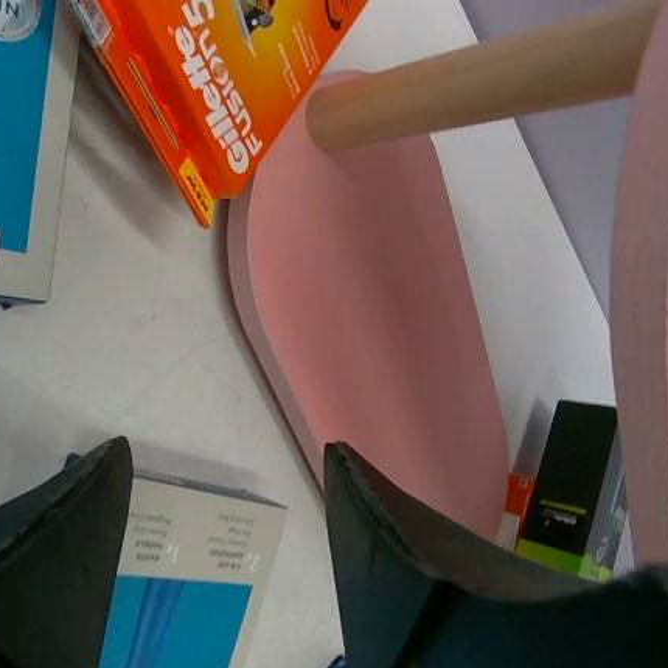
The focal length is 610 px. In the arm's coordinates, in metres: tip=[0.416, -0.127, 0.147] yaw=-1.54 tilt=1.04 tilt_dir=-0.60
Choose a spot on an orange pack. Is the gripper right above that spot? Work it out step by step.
Orange pack: pixel (213, 73)
Going straight down, the gripper lands at: (10, 396)
Gap right in the picture ≈ 0.059 m
Gap up in the picture ≈ 0.123 m
Picture right, in the arm's axes = (cos(yaw), sin(yaw)) = (cos(-1.54), sin(-1.54)) = (0.031, -1.000)
Picture up, in the arm's axes = (-sin(yaw), cos(yaw)) = (1.000, 0.031)
Move = gap right × picture right + gap up × picture up = 0.059 × (0.031, -1.000) + 0.123 × (1.000, 0.031) = (0.125, -0.055) m
New position = tip + move = (0.416, -0.127) + (0.125, -0.055) = (0.541, -0.182) m
Distance to move = √(0.125² + (-0.055)²) = 0.137 m
Lined up (within 0.02 m)? 0.137 ≥ 0.02, so no
